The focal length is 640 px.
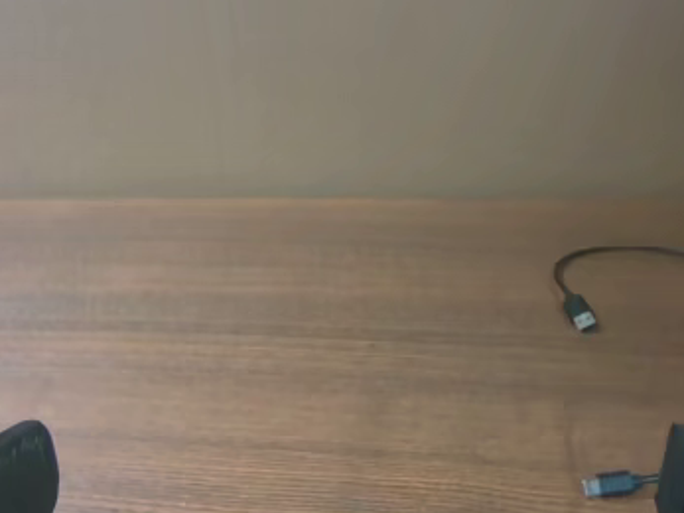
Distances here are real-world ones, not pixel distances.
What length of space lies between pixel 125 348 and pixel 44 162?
334 millimetres

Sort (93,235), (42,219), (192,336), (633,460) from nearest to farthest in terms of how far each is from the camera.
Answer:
1. (633,460)
2. (192,336)
3. (93,235)
4. (42,219)

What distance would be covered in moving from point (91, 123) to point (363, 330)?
0.391 meters

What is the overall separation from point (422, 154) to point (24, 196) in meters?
0.434

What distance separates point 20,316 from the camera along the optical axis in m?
0.490

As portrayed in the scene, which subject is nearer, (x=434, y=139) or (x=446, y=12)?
(x=446, y=12)

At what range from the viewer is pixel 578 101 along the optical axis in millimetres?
581

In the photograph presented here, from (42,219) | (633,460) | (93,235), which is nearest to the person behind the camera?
(633,460)

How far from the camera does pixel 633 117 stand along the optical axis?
0.581 metres

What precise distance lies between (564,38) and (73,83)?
47.5 centimetres

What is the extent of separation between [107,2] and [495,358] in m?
0.477

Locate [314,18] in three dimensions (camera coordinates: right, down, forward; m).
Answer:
(-0.025, -0.218, 0.577)

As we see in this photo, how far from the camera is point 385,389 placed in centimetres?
38.8

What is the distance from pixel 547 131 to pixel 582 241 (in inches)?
4.99

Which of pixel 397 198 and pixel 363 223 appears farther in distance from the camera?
pixel 397 198

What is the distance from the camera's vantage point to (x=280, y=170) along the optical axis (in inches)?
25.73

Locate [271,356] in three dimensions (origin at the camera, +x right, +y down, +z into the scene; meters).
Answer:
(-0.046, 0.065, 0.426)

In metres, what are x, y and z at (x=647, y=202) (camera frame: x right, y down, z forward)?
(0.288, -0.051, 0.587)

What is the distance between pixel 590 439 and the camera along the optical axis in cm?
34.1

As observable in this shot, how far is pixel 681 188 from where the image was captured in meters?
0.607

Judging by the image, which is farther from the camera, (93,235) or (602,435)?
(93,235)

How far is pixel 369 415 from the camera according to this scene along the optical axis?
37.1 cm

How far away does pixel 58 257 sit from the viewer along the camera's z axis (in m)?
0.572
